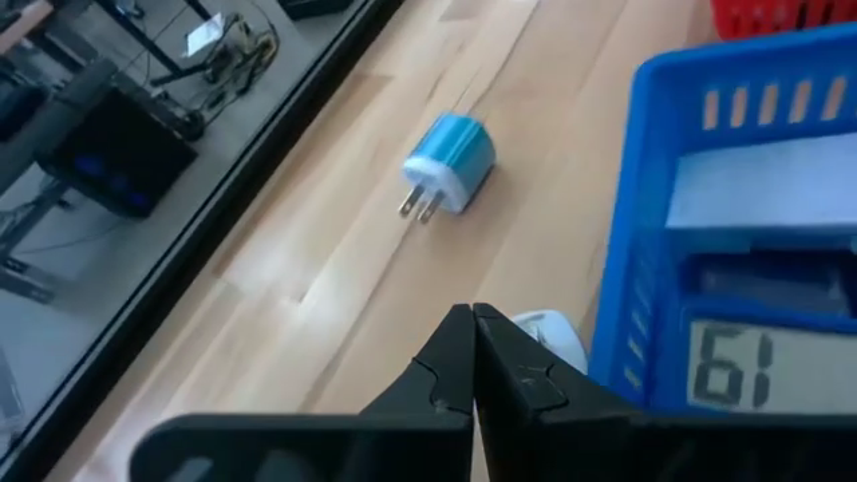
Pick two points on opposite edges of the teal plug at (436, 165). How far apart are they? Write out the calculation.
Physical size ≈ 3.5 cm
Edges: (412, 149), (476, 192)
Size in the image = sqrt((476 - 412)^2 + (192 - 149)^2) = 77 px
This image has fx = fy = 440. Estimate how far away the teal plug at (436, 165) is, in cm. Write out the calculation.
Distance = focal length * physical size / size in the image = 440 * 3.5 / 77 = 20.0 cm
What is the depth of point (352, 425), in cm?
3.4
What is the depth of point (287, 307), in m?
0.22
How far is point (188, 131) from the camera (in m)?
2.59
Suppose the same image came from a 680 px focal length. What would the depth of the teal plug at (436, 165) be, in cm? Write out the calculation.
Distance = focal length * physical size / size in the image = 680 * 3.5 / 77 = 30.9 cm
